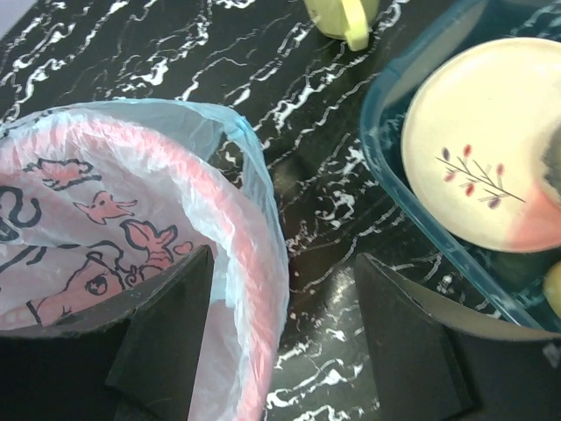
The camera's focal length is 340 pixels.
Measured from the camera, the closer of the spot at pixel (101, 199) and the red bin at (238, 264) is the red bin at (238, 264).
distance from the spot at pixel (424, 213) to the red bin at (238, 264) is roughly 18.4 cm
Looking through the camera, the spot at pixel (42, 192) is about 25.2 cm away.
